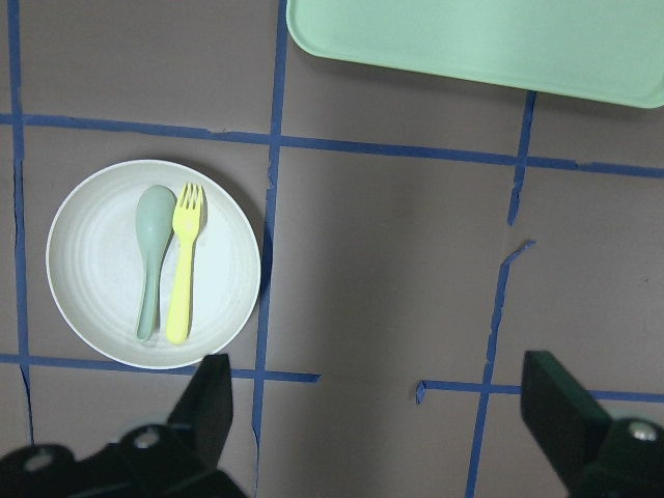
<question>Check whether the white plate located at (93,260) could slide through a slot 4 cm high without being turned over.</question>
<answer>Yep</answer>
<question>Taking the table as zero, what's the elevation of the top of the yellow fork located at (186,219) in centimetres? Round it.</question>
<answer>Around 2 cm</answer>
